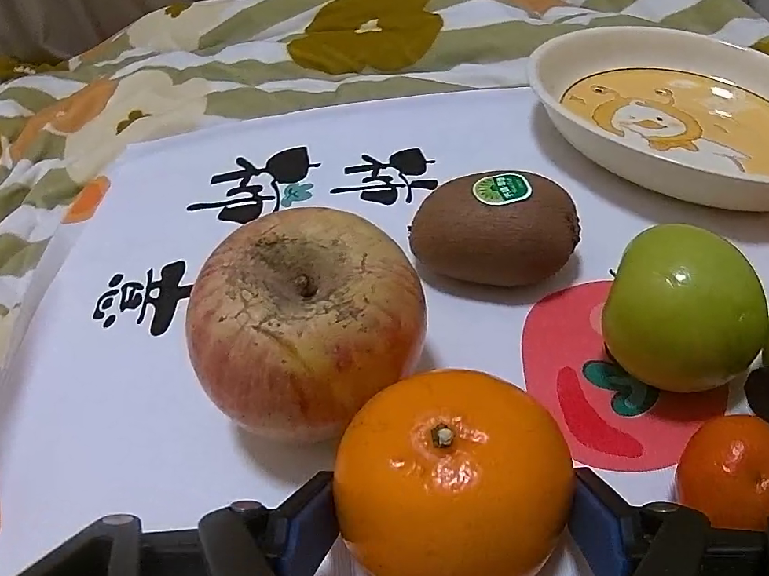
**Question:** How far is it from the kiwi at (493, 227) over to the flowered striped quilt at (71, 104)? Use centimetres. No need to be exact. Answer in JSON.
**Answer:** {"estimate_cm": 100}

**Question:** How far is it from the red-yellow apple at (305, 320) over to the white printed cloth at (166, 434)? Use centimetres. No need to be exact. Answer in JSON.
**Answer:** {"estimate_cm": 9}

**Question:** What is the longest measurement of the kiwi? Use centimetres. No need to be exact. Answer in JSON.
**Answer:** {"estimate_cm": 7}

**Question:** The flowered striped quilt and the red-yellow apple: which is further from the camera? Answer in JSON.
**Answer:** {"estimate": "flowered striped quilt"}

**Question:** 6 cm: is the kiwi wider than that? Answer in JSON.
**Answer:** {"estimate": false}

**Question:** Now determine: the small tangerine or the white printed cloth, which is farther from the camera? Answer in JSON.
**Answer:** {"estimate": "white printed cloth"}

